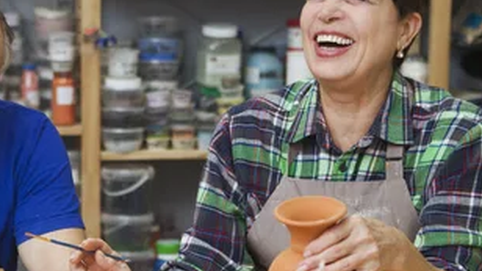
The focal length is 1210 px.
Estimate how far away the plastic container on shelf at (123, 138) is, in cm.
379.5
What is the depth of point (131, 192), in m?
3.893
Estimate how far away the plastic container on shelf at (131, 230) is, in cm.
387.1
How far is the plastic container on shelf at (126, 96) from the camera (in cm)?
377.7
